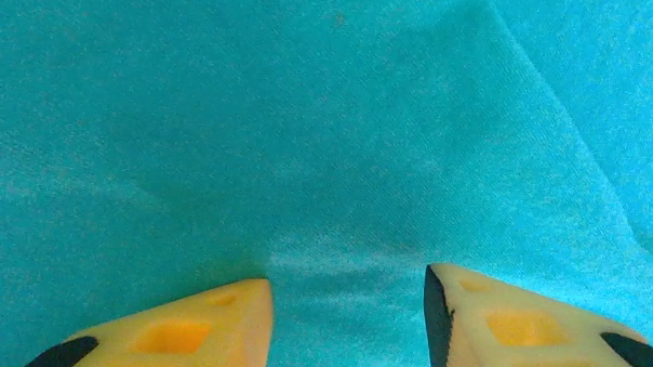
Estimate how much forward motion is left before the fingertips come level with the cloth at column 325, row 86. I need it in cm. 0.7 cm
to point at the cloth at column 325, row 86 how must the gripper move in left right and up down
I need it in cm. left 0.4 cm and up 4.4 cm
